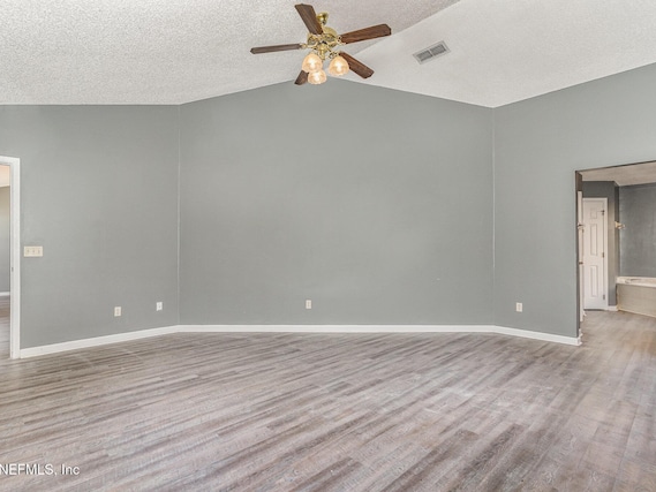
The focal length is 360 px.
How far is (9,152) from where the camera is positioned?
3685mm

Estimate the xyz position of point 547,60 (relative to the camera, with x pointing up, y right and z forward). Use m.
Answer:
(2.02, 2.39, 4.01)

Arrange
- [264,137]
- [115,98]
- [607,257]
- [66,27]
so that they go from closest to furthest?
[66,27] → [115,98] → [264,137] → [607,257]

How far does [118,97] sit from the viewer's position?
4.16 meters

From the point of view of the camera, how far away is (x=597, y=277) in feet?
23.0

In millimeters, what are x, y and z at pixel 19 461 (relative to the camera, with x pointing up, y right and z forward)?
(-1179, -1690, 1948)

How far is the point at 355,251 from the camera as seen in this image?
504cm

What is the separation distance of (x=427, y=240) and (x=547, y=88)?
2.35 metres

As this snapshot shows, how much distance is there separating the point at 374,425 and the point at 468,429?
60 cm

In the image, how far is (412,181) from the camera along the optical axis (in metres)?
5.07

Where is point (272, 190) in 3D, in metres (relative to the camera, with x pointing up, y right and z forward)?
(0.77, -0.77, 5.03)

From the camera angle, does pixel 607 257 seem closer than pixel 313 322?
No

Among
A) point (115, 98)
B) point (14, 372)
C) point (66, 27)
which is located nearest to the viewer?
point (66, 27)

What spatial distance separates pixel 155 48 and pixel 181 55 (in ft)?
1.00

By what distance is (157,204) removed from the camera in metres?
4.75

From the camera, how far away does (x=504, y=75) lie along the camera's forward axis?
14.4 feet

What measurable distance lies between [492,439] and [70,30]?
13.5 feet

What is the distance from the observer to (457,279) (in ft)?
16.5

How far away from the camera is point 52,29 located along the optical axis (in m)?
2.66

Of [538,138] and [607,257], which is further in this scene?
[607,257]

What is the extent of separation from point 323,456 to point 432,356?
2172mm

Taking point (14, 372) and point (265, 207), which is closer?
point (14, 372)

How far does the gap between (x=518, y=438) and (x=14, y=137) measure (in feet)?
17.0
